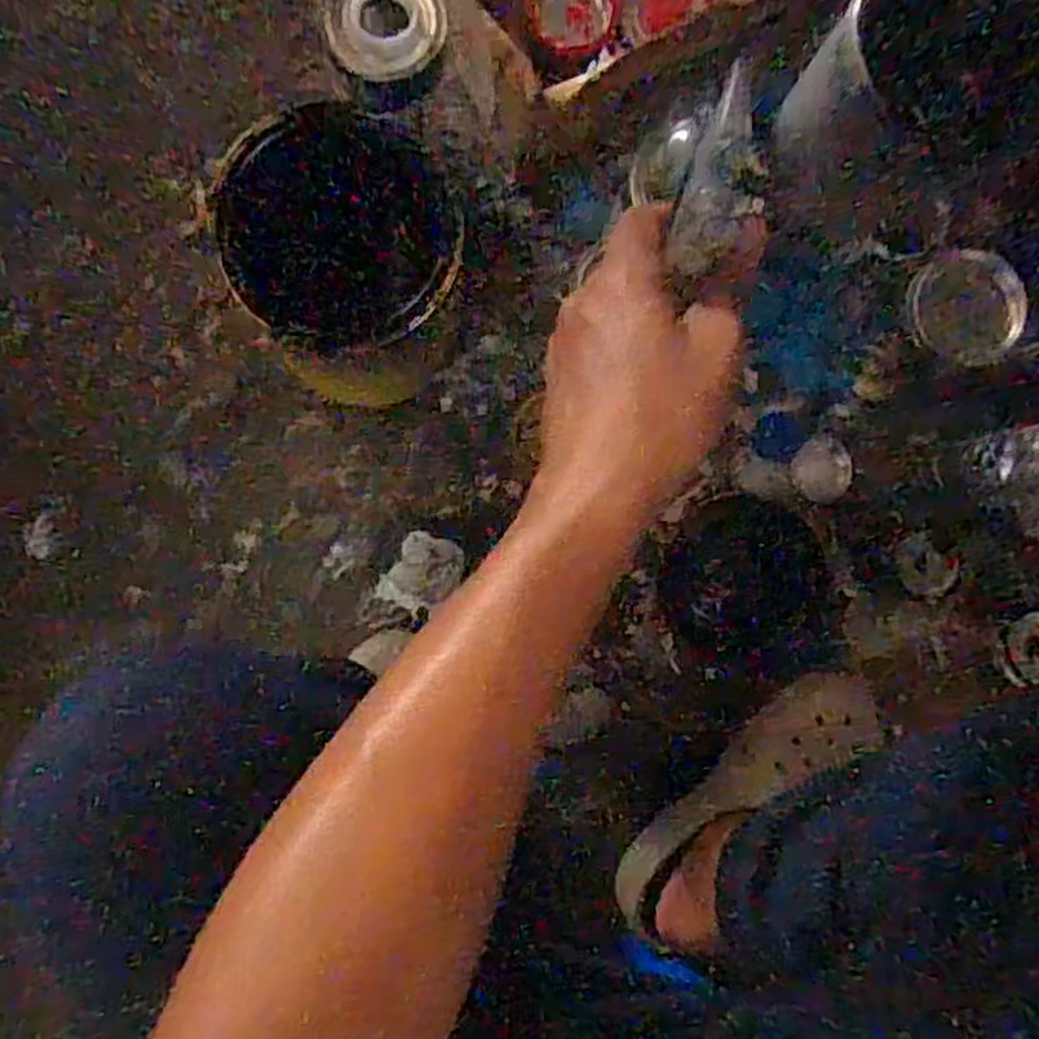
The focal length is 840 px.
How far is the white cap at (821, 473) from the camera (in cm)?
75.4
